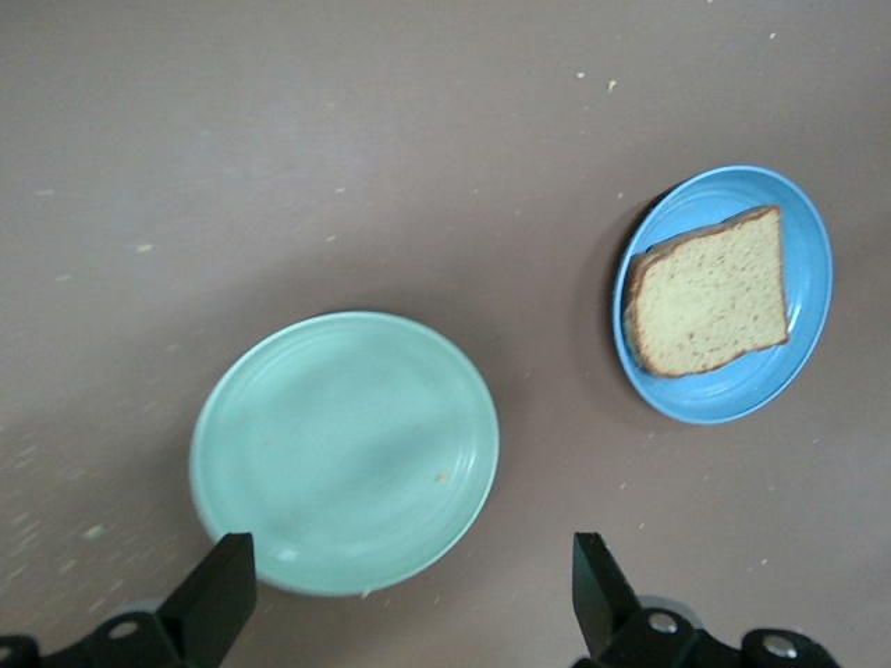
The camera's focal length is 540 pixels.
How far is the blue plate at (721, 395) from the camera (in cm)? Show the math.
Actual size ≈ 20.1 cm
Edge pixels: (670, 415), (774, 173)
Apparent size = sqrt((774 - 670)^2 + (415 - 173)^2) = 263 px
Distance = focal length * actual size / apparent size = 540 * 20.1 / 263 = 41.3 cm
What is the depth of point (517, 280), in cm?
39.2
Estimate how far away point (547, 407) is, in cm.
41.9
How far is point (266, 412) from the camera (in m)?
0.357
